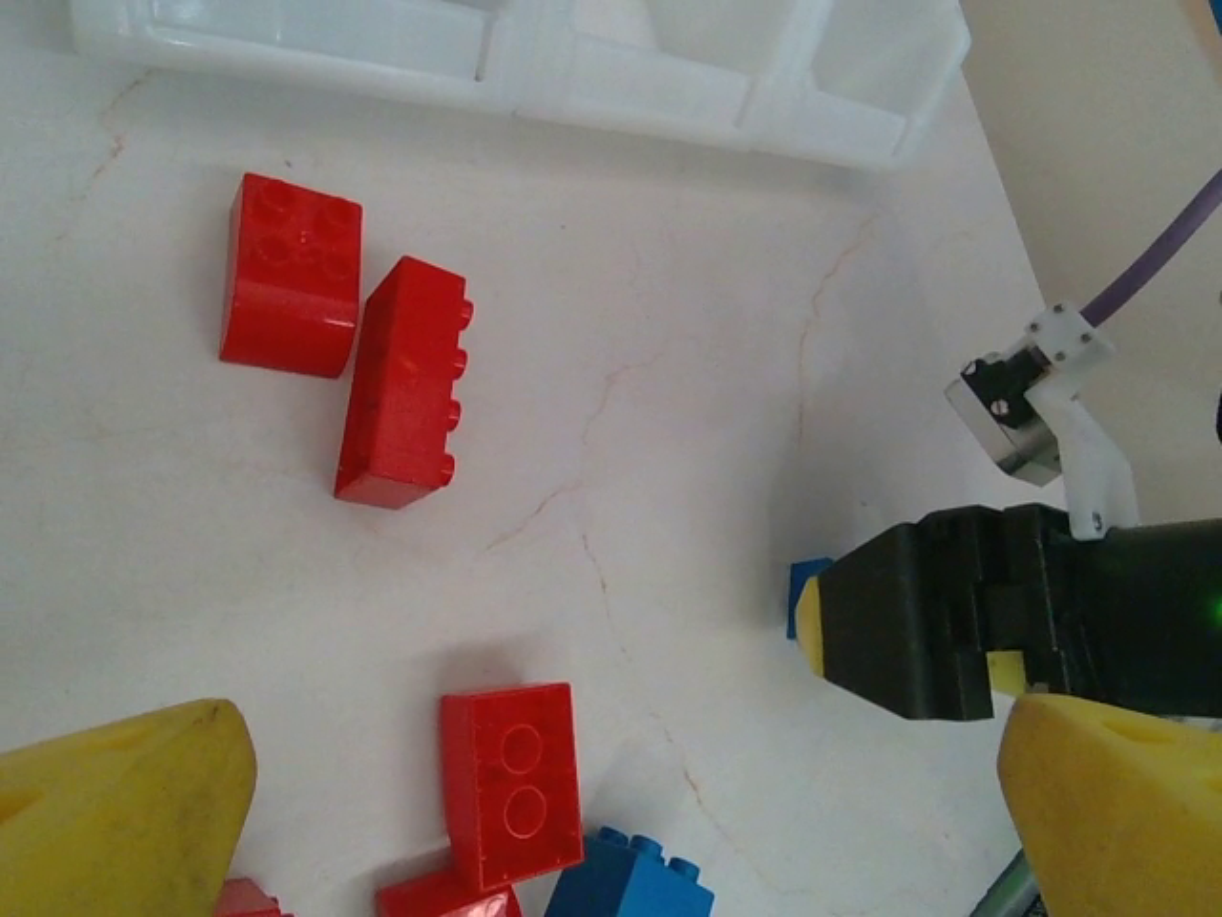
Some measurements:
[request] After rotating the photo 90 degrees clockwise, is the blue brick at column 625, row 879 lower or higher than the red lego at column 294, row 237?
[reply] Lower
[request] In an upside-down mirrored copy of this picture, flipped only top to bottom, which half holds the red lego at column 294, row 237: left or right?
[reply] Left
